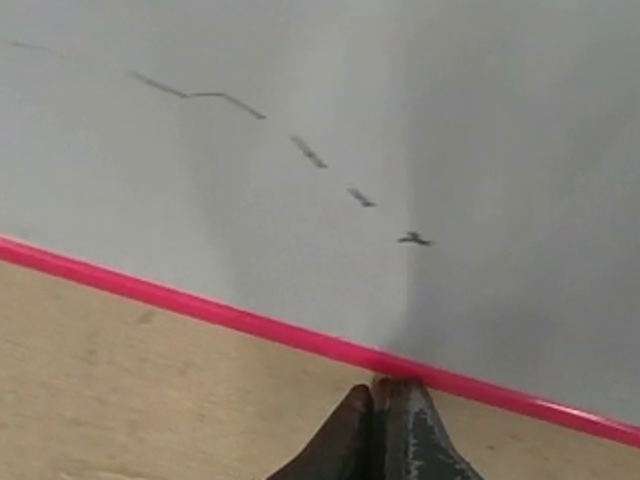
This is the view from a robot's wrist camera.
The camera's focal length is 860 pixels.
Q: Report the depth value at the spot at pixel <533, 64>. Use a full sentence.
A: From the viewpoint of this photo, the spot at pixel <533, 64> is 0.124 metres away.
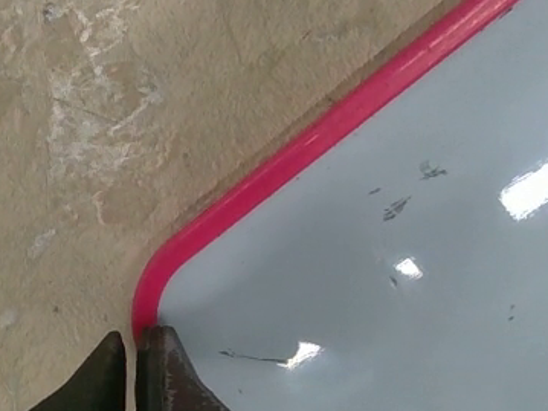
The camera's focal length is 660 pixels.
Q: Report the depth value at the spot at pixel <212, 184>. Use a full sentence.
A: From the viewpoint of this photo, the spot at pixel <212, 184> is 0.141 metres away.
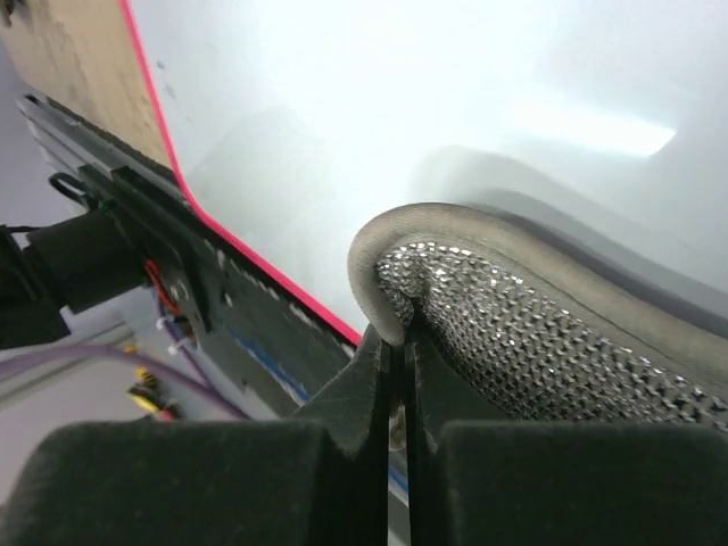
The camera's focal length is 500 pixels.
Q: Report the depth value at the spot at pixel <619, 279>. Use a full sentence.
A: From the viewpoint of this photo, the spot at pixel <619, 279> is 0.093 metres away.
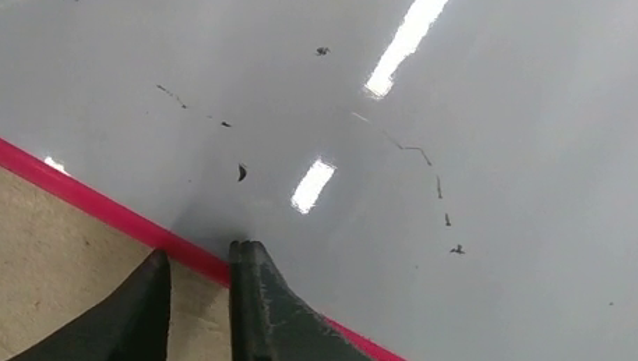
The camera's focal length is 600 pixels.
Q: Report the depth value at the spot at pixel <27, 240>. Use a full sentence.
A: From the viewpoint of this photo, the spot at pixel <27, 240> is 0.139 metres away.
